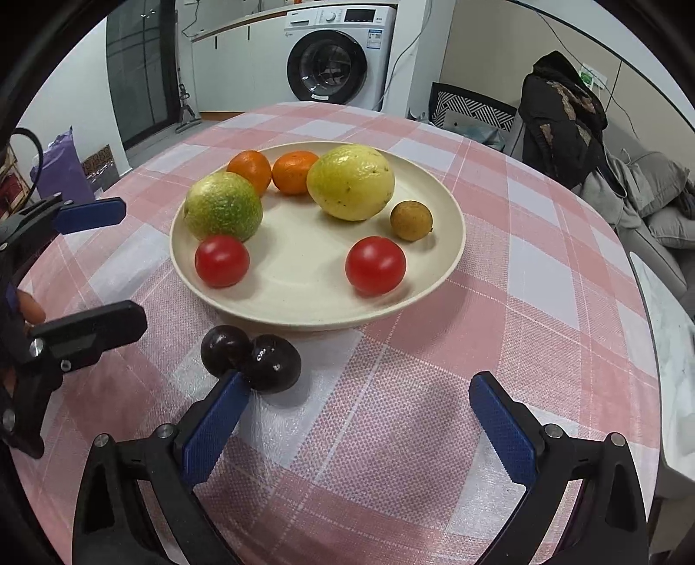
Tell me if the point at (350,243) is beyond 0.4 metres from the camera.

No.

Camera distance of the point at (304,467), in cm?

Estimated at 10.0 centimetres.

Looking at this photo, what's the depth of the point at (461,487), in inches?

That's 3.8 inches.

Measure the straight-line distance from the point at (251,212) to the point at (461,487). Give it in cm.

It comes to 19.1 centimetres.

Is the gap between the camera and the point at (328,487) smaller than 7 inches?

Yes.

